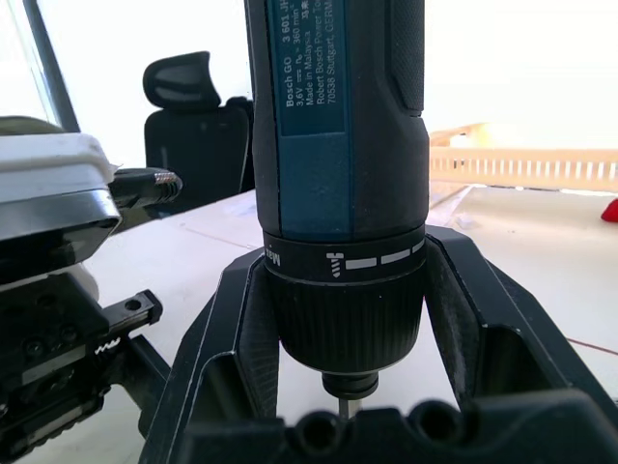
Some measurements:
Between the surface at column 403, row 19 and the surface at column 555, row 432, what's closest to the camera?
The surface at column 555, row 432
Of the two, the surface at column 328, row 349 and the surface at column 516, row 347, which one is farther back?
The surface at column 328, row 349
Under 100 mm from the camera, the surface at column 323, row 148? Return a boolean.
True
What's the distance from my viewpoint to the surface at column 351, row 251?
Around 72 mm
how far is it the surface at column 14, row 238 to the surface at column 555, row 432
Around 110 mm
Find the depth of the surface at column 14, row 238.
Around 88 mm
